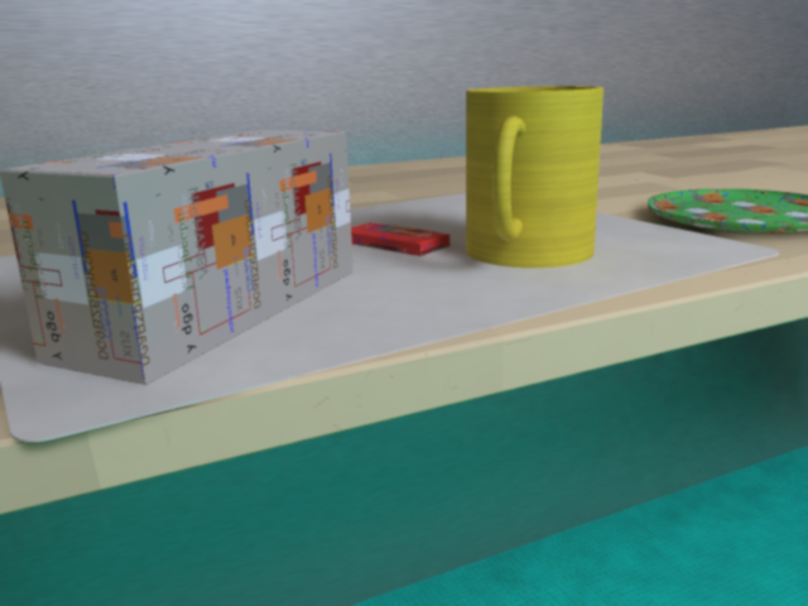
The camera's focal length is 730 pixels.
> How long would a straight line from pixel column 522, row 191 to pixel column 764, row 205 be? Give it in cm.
Roughly 27.6 cm.
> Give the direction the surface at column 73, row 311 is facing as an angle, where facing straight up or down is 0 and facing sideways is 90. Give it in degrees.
Roughly 90°.
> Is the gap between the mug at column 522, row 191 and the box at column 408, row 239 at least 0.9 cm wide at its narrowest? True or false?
True.
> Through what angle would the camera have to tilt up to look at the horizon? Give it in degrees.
Roughly 18°.
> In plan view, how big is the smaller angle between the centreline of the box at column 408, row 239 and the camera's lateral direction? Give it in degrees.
Roughly 39°.
